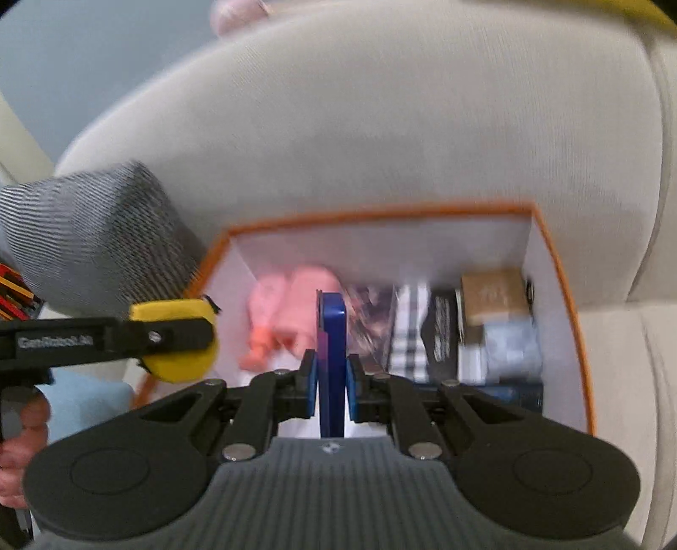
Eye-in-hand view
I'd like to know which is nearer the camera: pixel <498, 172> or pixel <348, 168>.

pixel <498, 172>

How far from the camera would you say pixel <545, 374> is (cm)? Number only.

18.5

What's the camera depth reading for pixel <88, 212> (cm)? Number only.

23.2

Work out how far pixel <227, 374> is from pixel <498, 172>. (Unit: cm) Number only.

30.5

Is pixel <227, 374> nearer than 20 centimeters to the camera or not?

No

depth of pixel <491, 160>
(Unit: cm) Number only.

21.5

